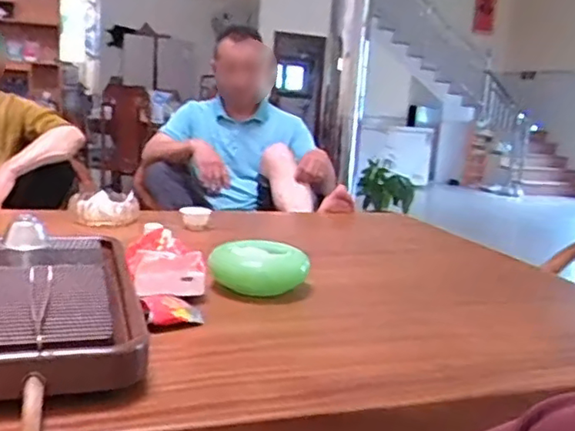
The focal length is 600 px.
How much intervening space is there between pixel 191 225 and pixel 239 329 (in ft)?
1.689

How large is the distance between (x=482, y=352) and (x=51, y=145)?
117.6cm

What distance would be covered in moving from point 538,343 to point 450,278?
10.68 inches

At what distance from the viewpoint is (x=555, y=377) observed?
62.5 centimetres

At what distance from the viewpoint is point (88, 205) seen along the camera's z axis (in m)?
1.151

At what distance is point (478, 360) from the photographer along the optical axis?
65.7 cm

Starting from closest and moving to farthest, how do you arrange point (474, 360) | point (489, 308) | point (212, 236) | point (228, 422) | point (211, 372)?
point (228, 422) < point (211, 372) < point (474, 360) < point (489, 308) < point (212, 236)

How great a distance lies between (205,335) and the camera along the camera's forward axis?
662 millimetres

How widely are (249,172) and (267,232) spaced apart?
71.0 centimetres

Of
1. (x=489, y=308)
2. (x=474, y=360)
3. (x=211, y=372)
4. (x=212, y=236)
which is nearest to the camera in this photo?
(x=211, y=372)

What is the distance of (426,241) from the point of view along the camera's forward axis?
1201 mm

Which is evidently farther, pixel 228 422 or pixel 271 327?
pixel 271 327

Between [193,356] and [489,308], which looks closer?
[193,356]

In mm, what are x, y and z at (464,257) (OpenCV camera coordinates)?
(325, 77, 1104)

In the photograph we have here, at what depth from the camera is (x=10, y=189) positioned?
1.395m

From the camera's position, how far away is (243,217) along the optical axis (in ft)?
4.062

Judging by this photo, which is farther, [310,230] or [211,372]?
[310,230]

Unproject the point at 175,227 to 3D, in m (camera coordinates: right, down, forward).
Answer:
(-0.220, 0.023, 1.179)

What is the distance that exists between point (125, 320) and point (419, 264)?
60.4cm

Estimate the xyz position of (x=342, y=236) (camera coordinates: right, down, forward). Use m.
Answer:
(0.113, 0.043, 1.228)

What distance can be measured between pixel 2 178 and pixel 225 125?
0.761 meters

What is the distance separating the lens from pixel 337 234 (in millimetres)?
1250

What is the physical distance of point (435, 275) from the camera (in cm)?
98.9
